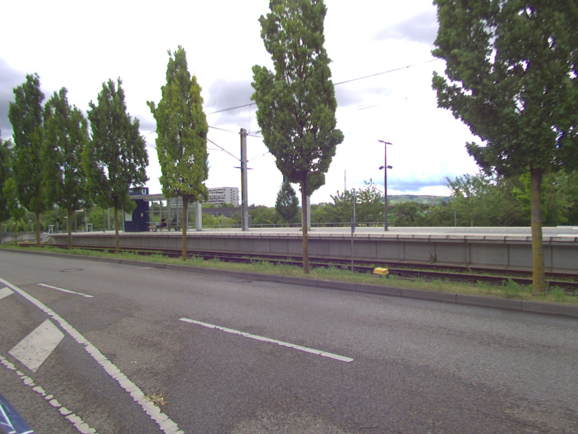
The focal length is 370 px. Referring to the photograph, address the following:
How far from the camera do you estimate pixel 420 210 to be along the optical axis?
44.0m

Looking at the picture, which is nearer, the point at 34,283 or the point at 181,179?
the point at 34,283

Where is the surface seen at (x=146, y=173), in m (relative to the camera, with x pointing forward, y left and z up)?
(18.41, 7.10, 2.09)

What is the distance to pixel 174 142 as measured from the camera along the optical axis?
13.8 meters

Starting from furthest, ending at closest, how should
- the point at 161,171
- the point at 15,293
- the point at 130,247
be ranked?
the point at 130,247 > the point at 161,171 > the point at 15,293

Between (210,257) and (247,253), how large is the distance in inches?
84.0

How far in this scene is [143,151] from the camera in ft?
59.0

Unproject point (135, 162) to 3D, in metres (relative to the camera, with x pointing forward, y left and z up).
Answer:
(17.78, 7.36, 2.53)

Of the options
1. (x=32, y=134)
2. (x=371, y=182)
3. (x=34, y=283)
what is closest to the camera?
(x=34, y=283)

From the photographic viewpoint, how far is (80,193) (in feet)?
68.5

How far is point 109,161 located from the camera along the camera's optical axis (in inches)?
665

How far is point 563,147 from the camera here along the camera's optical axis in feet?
20.9

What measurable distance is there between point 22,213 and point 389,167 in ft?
90.8

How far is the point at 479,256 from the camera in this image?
42.4 feet

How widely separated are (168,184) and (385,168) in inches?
388

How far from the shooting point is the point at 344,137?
1030cm

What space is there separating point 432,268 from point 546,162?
21.4 feet

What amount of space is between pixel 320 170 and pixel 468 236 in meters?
5.95

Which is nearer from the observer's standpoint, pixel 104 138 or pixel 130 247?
pixel 104 138

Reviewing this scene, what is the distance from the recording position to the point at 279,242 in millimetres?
18699

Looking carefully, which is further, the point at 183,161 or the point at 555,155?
the point at 183,161

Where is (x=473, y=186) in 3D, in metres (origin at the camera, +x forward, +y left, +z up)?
(28.07, -14.02, 2.29)

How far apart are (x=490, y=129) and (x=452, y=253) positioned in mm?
7355
